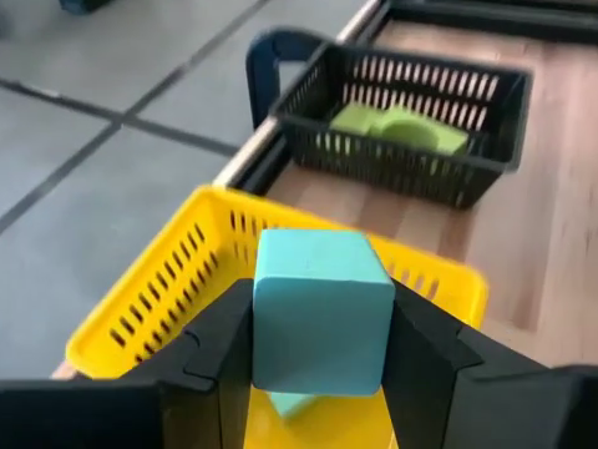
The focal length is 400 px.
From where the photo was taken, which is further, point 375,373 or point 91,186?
point 91,186

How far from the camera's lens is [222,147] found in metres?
1.679

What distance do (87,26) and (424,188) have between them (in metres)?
3.085

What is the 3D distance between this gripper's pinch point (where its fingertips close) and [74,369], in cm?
17.1

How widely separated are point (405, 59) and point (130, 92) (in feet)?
6.695

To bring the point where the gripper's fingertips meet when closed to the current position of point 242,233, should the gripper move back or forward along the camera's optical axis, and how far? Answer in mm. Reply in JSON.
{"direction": "forward", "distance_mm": 125}

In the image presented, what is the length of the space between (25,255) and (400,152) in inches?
59.05

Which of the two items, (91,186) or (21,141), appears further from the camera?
(21,141)

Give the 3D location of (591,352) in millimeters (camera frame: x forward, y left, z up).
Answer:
(215, -150, -66)

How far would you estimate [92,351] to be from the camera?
0.171m

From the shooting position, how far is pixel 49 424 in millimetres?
34

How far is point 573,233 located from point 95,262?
1.356 metres

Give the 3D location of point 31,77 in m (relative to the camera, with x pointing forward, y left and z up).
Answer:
(2.206, 1.534, 0.841)

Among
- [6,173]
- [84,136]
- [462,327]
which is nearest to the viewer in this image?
[462,327]

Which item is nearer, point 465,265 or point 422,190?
point 465,265

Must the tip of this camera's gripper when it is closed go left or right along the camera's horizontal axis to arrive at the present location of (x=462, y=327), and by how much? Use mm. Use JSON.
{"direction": "right", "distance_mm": 27}

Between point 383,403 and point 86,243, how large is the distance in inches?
55.23

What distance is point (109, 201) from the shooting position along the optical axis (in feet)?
4.921

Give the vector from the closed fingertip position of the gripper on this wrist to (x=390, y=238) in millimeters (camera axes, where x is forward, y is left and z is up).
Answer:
(158, -56, 11)

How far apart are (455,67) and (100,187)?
1.538m

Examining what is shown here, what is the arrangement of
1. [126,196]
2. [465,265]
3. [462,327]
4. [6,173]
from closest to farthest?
1. [462,327]
2. [465,265]
3. [126,196]
4. [6,173]

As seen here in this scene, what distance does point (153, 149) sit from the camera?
66.94 inches

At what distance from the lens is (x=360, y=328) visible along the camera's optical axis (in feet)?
0.285

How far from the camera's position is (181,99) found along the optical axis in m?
1.967

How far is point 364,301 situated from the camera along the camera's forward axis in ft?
0.280

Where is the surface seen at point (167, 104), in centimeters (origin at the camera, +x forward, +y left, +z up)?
(194.0, 64.7, 58.9)

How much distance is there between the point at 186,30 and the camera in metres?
2.477
